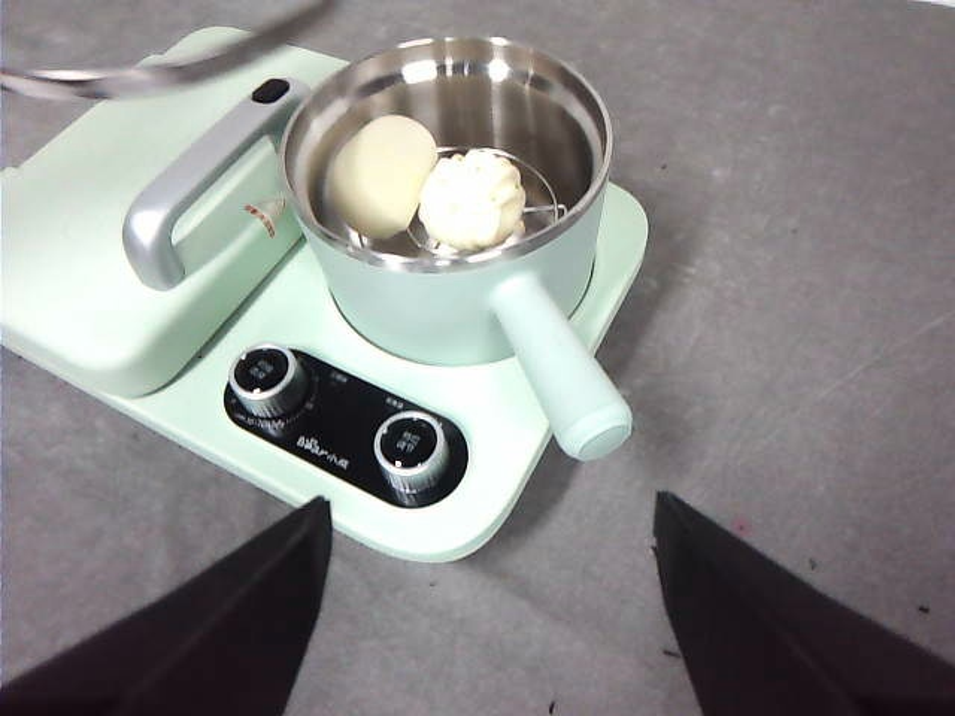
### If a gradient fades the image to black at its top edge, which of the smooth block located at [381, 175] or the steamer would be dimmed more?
The smooth block.

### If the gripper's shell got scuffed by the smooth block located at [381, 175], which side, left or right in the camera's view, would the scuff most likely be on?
Left.

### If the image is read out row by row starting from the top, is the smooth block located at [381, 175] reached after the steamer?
No.

